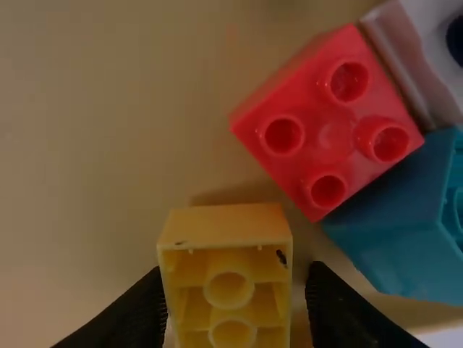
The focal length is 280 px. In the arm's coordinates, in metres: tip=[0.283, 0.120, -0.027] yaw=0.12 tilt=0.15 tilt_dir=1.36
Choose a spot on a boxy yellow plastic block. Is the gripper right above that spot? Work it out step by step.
Boxy yellow plastic block: pixel (225, 223)
Spot straight below the gripper: (239, 279)
Gap right in the picture ≈ -0.004 m
Gap up in the picture ≈ 0.028 m
Picture right, in the arm's axes = (cos(yaw), sin(yaw)) = (cos(0.12), sin(0.12)) = (0.993, 0.120)
Picture up, in the arm's axes = (-sin(yaw), cos(yaw)) = (-0.120, 0.993)
Move = gap right · picture right + gap up · picture up = -0.004 · (0.993, 0.120) + 0.028 · (-0.120, 0.993) = (-0.007, 0.027) m
Target = tip + move = (0.283, 0.120) + (-0.007, 0.027) = (0.276, 0.147) m
Distance to move = √((-0.007)² + 0.027²) = 0.028 m
Lined up (within 0.02 m)? 0.028 ≥ 0.02, so no
